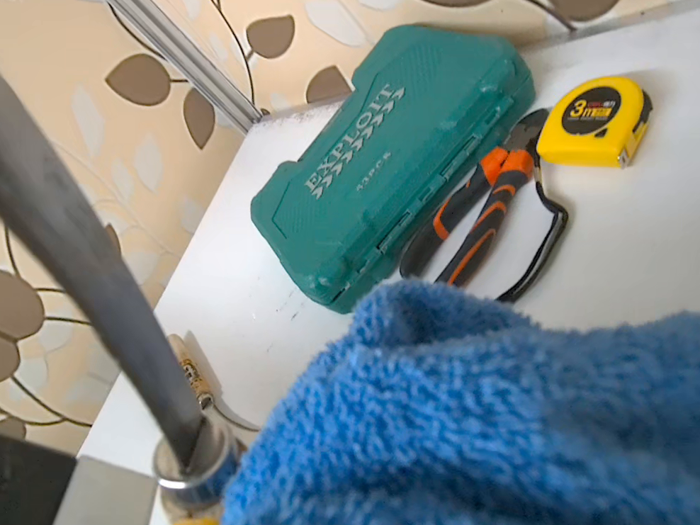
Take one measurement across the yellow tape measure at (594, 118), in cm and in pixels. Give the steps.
Physical size ≈ 5.6 cm
Edge pixels: (593, 166), (596, 79)
Apparent size = √((596 − 593)² + (166 − 79)²) = 87 px
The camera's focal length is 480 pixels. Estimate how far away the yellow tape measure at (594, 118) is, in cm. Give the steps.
Depth = focal length × physical size ÷ apparent size = 480 × 5.6 ÷ 87 = 30.9 cm
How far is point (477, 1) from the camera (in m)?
0.435
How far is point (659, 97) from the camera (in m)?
0.314
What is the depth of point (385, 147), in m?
0.402
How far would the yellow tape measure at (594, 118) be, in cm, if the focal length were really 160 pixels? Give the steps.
Depth = focal length × physical size ÷ apparent size = 160 × 5.6 ÷ 87 = 10.3 cm
